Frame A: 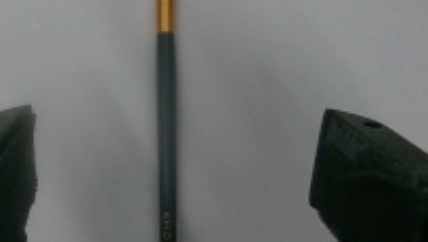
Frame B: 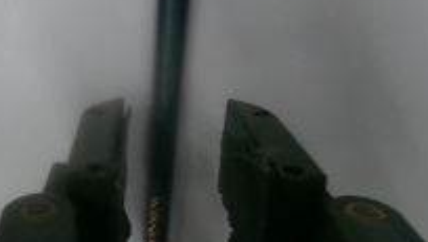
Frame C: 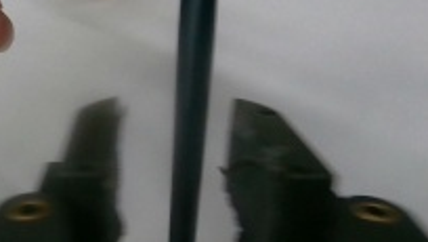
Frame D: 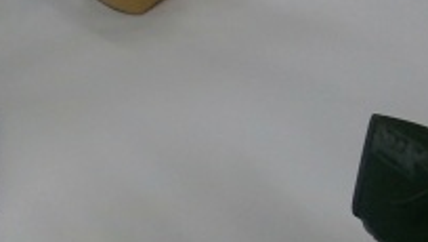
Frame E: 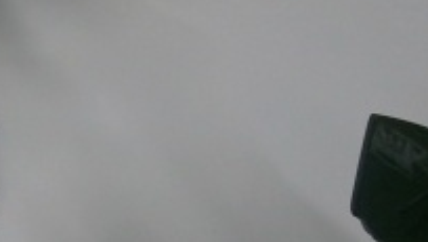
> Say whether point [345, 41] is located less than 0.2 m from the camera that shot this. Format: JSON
{"result": false}
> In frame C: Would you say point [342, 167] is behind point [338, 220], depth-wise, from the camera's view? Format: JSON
{"result": true}
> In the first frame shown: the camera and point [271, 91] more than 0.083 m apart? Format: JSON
{"result": true}
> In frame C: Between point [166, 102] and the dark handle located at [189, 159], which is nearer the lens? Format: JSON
{"result": "dark handle located at [189, 159]"}
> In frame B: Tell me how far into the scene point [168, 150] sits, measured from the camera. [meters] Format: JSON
{"result_m": 0.115}
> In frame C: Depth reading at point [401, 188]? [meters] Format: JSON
{"result_m": 0.232}
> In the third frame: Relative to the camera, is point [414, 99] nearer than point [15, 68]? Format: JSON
{"result": true}
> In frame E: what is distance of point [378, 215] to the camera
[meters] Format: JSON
{"result_m": 0.093}
